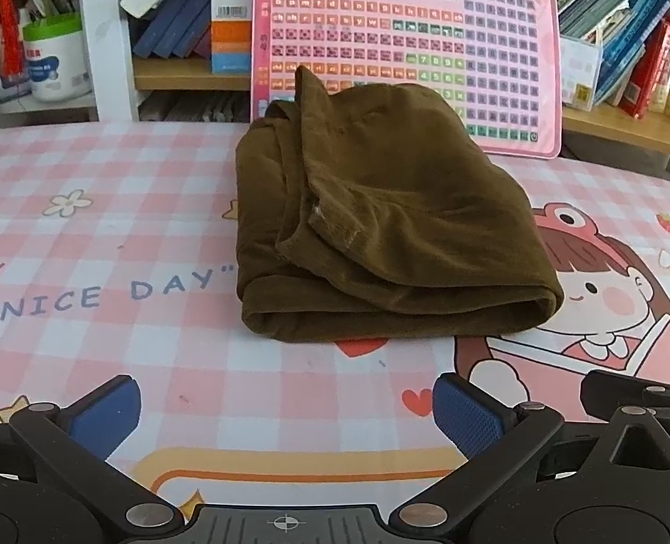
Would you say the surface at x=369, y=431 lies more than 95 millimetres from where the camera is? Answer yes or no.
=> Yes.
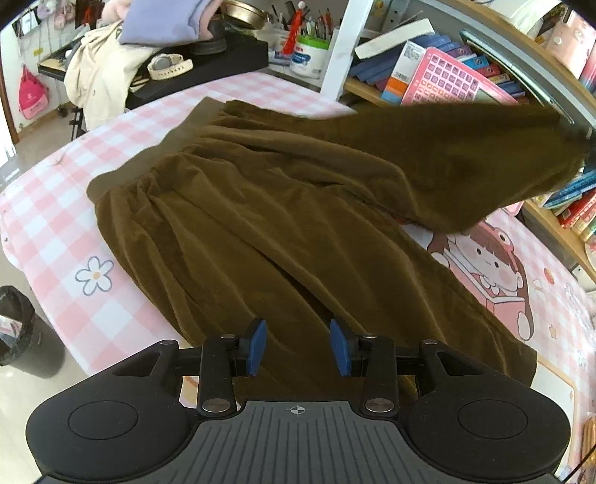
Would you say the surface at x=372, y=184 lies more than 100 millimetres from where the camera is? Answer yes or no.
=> Yes.
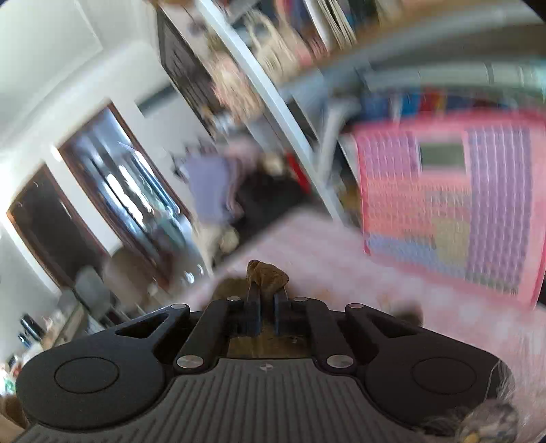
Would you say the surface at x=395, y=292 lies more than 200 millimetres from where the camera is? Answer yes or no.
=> Yes.
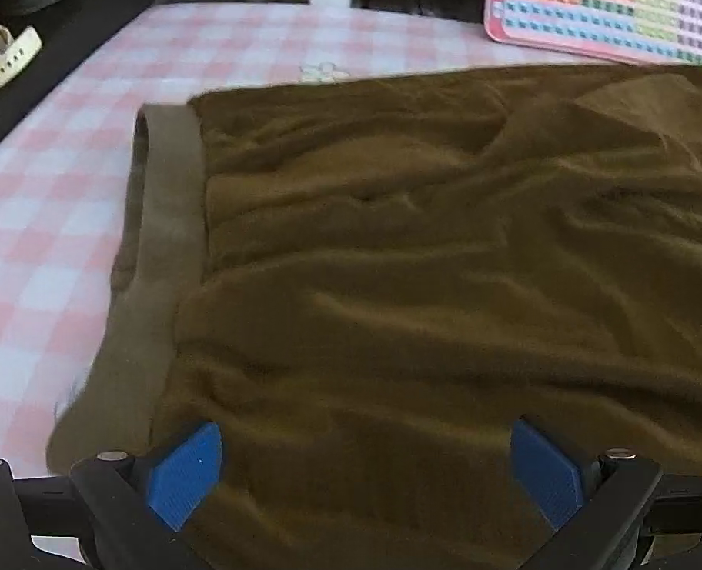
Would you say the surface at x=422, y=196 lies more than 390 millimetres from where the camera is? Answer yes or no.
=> No.
